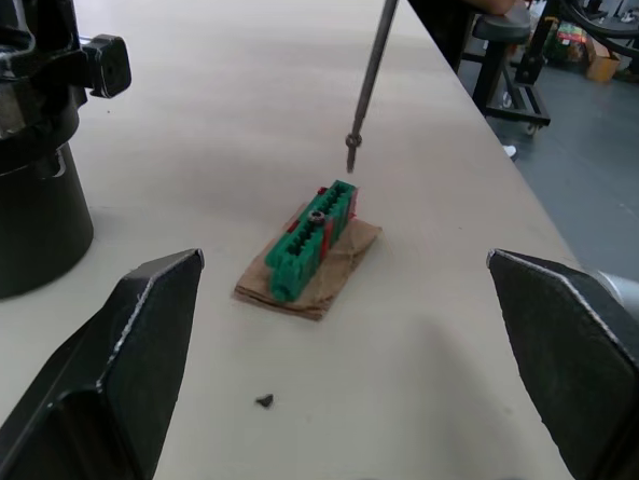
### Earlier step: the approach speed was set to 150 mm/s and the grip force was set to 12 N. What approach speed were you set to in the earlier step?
The approach speed was set to 150 mm/s.

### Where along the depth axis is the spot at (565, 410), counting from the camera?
7.2 cm.

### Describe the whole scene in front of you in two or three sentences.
A pale tabletop holds a green and red part resting on a piece of brown cardboard, with a thin metal rod pointing down just above it. Your two dark gripper fingers reach in from the left and right edges, and a black cylindrical object stands at the upper left. Beyond the table's edge is a grey floor with a wheeled stand and some clutter.

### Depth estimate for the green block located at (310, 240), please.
12.2 cm.

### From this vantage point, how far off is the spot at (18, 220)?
10.5 cm.

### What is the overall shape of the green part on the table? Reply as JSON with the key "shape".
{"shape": "elongated block"}

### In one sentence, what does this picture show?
It shows your open gripper facing a small green and red part on a piece of cardboard, with a thin metal rod hanging above it on a pale table.

